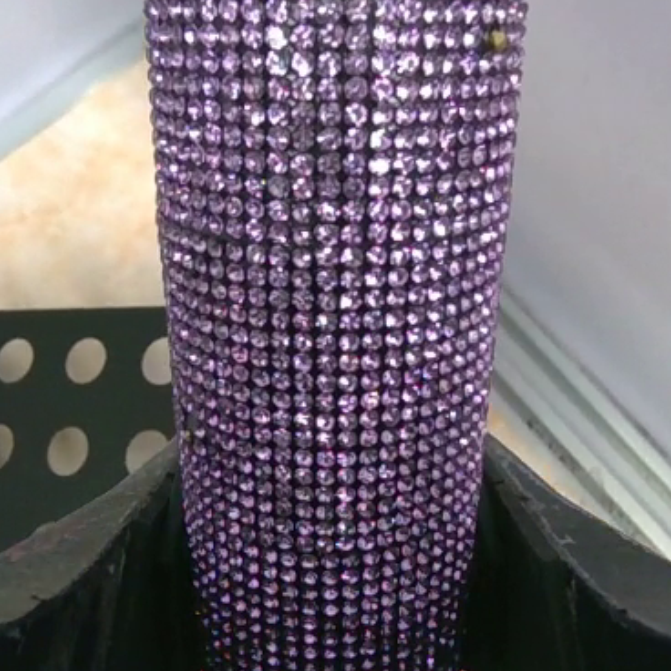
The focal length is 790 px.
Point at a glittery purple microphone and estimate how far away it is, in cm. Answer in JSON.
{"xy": [336, 2], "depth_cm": 7.3}
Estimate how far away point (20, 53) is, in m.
0.505
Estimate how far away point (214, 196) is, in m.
0.083
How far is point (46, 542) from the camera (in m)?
0.091
